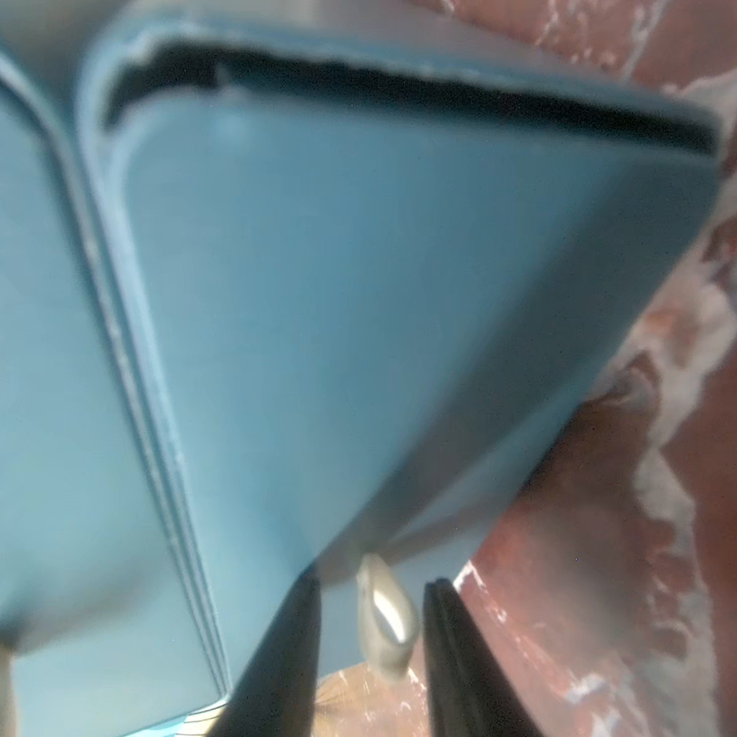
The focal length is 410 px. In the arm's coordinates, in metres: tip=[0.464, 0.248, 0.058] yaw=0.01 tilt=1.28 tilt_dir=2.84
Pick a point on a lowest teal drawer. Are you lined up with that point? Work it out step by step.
Lowest teal drawer: pixel (364, 320)
Where the gripper would land if lowered straight down: (370, 598)
Offset right in the image ≈ 0.031 m
Offset up in the image ≈ 0.062 m
Image right, in the arm's axes = (cos(yaw), sin(yaw)) = (cos(0.01), sin(0.01)) = (1.000, 0.010)
Image up, in the arm's axes = (-sin(yaw), cos(yaw)) = (-0.010, 1.000)
Move = offset right × image right + offset up × image up = 0.031 × (1.000, 0.010) + 0.062 × (-0.010, 1.000) = (0.030, 0.062) m
Goal = tip + move = (0.464, 0.248) + (0.030, 0.062) = (0.494, 0.310) m
Length of the move = √(0.030² + 0.062²) = 0.069 m
Lined up (within 0.02 m)? 0.069 ≥ 0.02, so no
